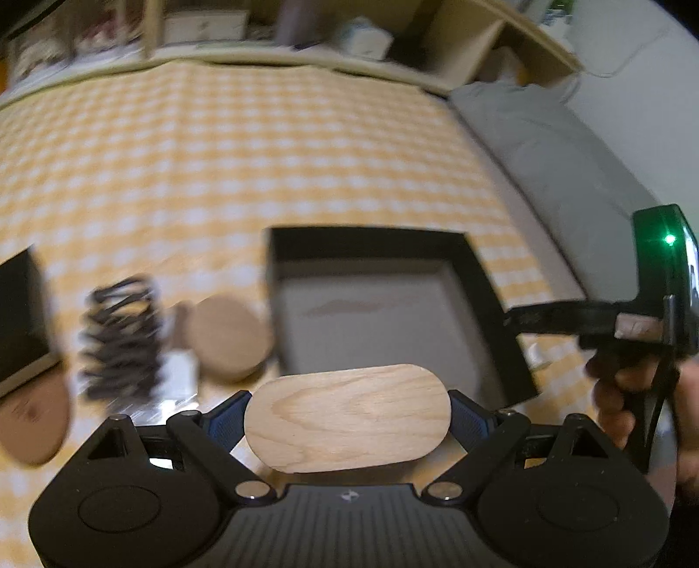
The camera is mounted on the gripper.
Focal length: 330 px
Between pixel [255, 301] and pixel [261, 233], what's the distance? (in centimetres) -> About 7.7 cm apart.
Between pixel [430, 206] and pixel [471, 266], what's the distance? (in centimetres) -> About 14.3 cm apart.
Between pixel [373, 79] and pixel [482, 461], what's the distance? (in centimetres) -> About 72.5 cm apart.
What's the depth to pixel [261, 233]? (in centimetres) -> 30.9 cm from the camera.
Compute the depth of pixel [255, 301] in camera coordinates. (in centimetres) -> It's about 27.7 cm away.
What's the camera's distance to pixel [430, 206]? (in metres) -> I'd estimate 0.406 m.
